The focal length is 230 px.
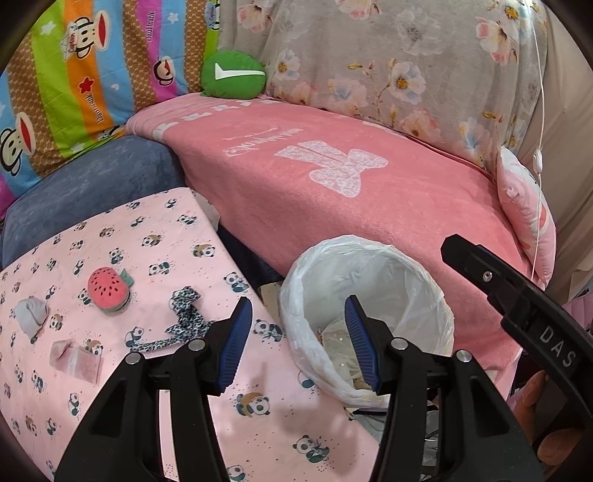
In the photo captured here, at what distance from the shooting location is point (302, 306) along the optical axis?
26.7cm

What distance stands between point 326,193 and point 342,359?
12.05 inches

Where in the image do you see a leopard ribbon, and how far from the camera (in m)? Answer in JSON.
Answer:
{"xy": [185, 319], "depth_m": 0.229}

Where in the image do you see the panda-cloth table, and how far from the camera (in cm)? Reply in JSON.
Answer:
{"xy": [114, 333], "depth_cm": 20.6}

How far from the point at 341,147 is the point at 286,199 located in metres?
0.280

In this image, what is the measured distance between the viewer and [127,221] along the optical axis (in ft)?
1.151

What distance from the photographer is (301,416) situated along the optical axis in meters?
0.186

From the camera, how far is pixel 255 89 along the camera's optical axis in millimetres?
1010

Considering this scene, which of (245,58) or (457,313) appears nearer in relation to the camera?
(457,313)

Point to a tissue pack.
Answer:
(76, 362)

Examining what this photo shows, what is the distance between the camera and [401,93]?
28.02 inches

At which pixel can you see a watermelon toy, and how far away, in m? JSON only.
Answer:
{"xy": [108, 289], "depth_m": 0.217}

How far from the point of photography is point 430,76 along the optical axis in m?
0.587

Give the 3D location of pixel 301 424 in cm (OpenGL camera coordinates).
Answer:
(0.4, -19.0, -17.9)

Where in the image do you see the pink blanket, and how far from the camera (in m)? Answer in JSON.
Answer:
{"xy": [334, 185], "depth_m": 0.432}

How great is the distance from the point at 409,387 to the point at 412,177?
1.923 ft

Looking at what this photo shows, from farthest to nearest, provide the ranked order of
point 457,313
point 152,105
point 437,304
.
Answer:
point 152,105 → point 457,313 → point 437,304

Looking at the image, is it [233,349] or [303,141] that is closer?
[233,349]

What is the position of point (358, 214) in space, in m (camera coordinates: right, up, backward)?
(0.107, 0.046, -0.387)

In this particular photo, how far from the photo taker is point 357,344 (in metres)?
0.095

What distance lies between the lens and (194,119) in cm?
67.1

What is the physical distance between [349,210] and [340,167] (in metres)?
0.155
